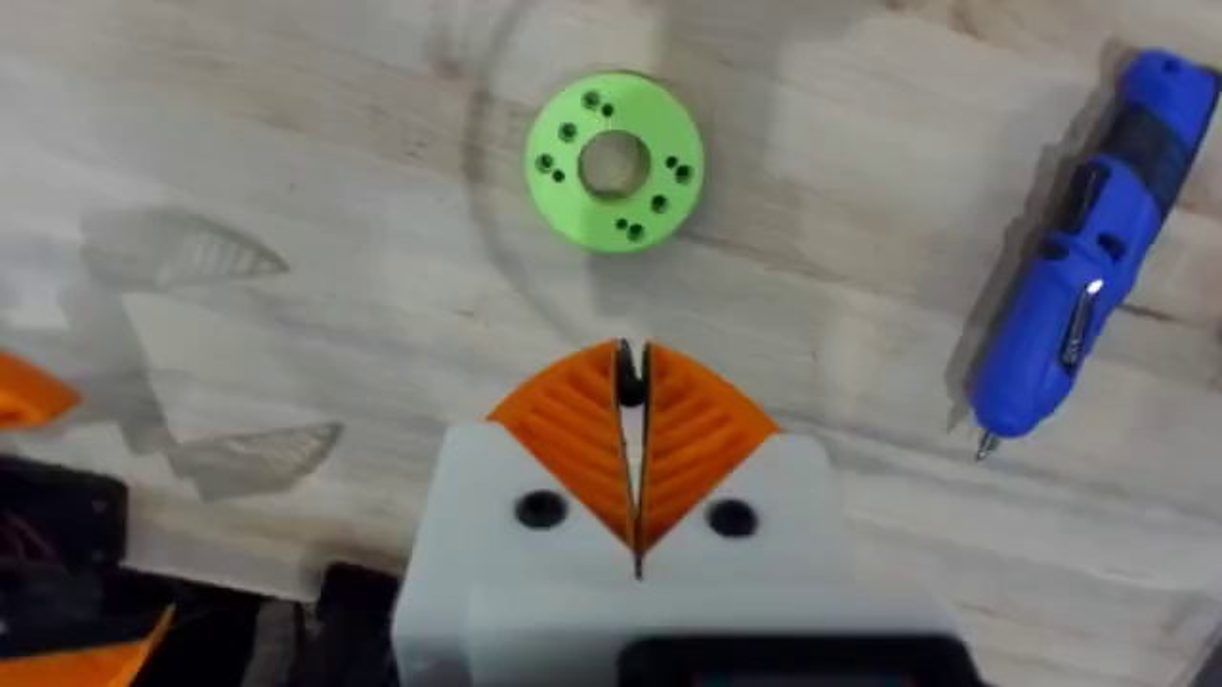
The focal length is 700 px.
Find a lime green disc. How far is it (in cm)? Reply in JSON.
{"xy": [615, 163], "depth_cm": 36.1}
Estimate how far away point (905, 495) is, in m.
0.45
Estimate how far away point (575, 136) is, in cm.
34.2
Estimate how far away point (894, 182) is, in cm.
37.2
